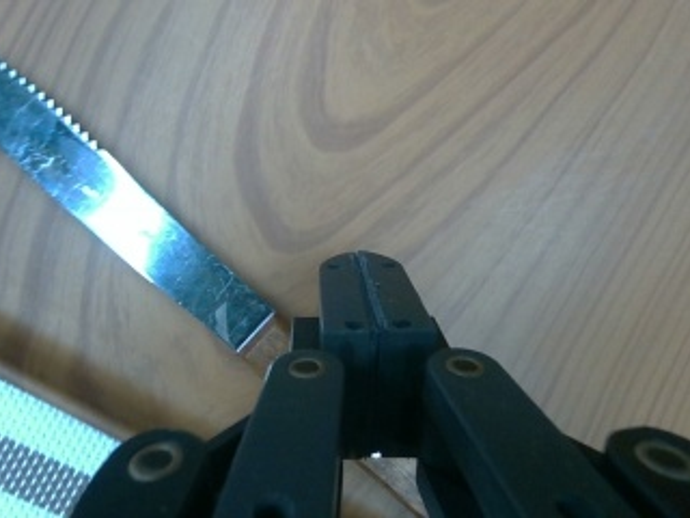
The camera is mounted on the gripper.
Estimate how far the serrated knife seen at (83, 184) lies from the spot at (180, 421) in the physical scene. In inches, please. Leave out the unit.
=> 2.3
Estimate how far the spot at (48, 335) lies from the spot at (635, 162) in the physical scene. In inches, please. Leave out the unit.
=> 6.0
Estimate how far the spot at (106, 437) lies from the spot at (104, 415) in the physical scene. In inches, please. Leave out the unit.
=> 0.3
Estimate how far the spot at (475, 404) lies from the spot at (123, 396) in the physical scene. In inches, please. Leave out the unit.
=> 3.2
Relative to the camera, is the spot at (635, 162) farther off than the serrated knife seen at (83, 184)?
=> Yes.
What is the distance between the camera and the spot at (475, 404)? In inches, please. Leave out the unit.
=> 2.4
